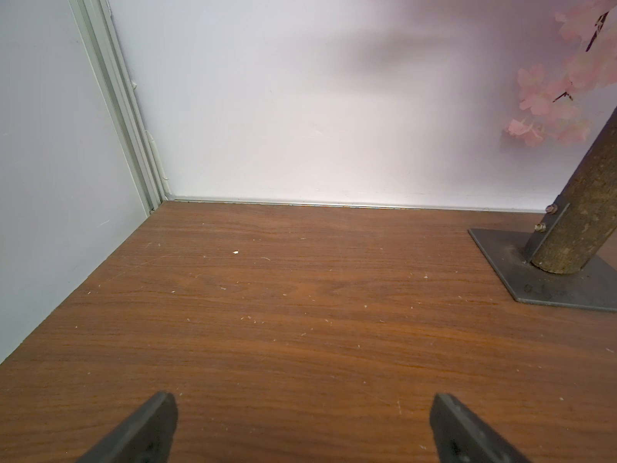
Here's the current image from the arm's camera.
Input: Compute the depth of pixel column 29, row 92 in camera coordinates. Use a full sentence.
Output: Pixel column 29, row 92 is at a depth of 27.5 cm.
Input: Compute the depth of pixel column 215, row 428 in camera coordinates. Use a full sentence.
Output: Pixel column 215, row 428 is at a depth of 17.2 cm.
Input: Compute the depth of pixel column 464, row 363 in camera coordinates. Use a full sentence.
Output: Pixel column 464, row 363 is at a depth of 21.8 cm.
Input: Compute the depth of pixel column 124, row 375 in camera coordinates. Use a full sentence.
Output: Pixel column 124, row 375 is at a depth of 20.3 cm.
